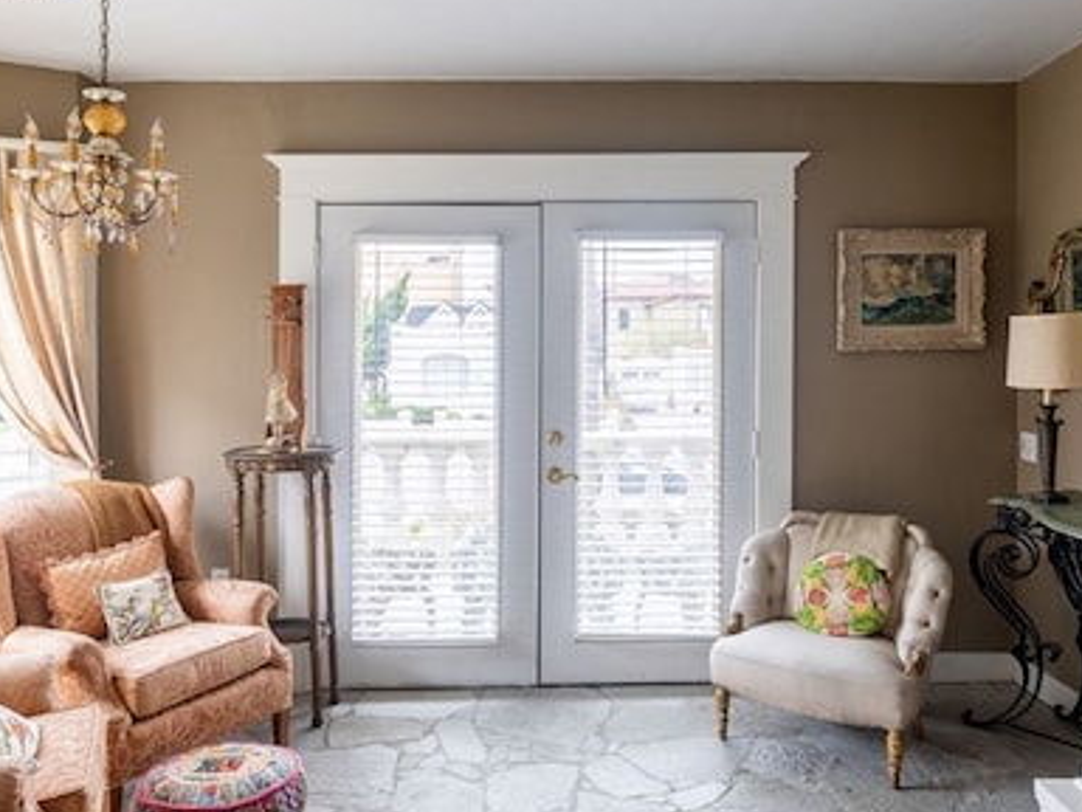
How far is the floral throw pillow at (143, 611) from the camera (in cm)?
300.0
